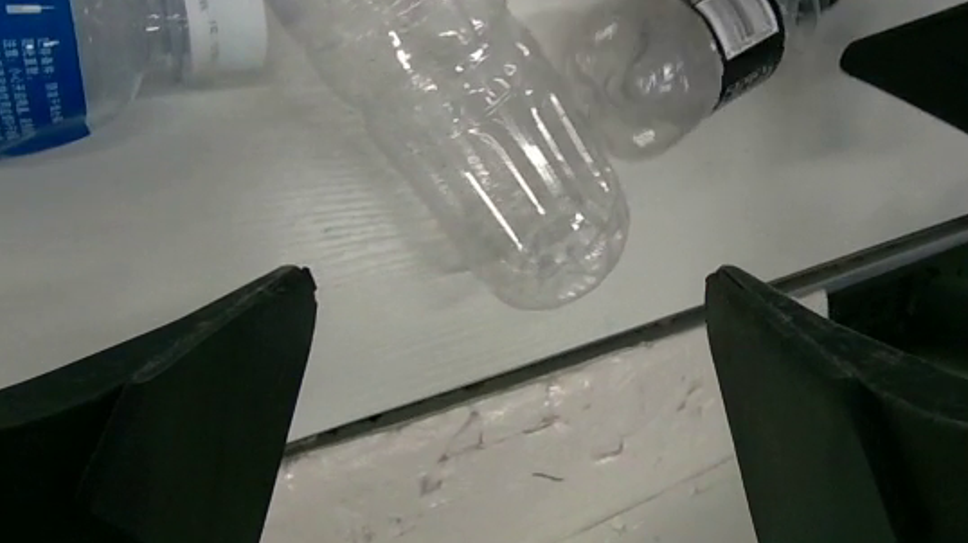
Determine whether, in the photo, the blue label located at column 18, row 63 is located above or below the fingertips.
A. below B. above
B
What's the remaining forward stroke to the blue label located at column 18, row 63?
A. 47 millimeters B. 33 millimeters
B
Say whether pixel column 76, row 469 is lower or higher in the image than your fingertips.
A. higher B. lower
B
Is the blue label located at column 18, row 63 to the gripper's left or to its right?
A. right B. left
B
